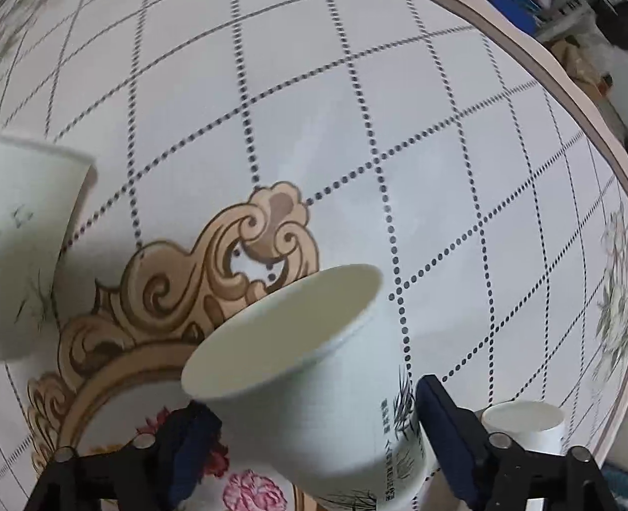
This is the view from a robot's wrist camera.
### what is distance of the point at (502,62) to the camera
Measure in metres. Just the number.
0.176

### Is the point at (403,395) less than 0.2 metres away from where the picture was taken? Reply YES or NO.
YES

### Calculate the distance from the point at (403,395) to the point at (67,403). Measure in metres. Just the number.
0.174

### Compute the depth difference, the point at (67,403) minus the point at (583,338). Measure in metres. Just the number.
-0.073

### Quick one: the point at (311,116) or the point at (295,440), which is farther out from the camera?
point at (311,116)

